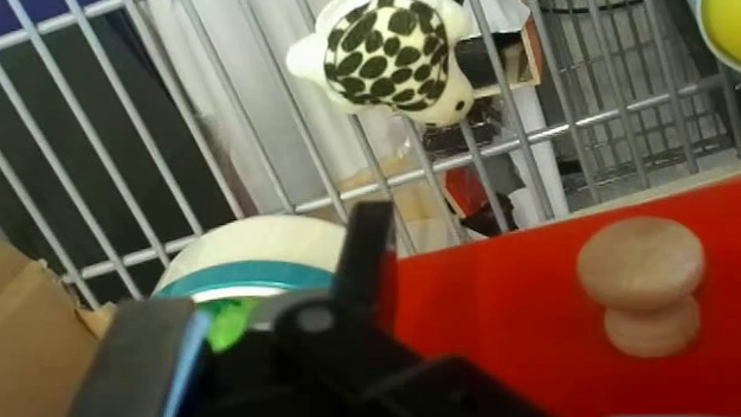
[request] Scanning the image from right to left, is the round wooden knob passed before the spotted turtle toy?
[reply] yes
[request] If a divider were set up midway between the round wooden knob and the spotted turtle toy, which compartment would the round wooden knob end up in, from the camera's view: left or right?
[reply] right
[request] When painting this scene from back to front, would the round wooden knob be painted after the spotted turtle toy?
[reply] yes
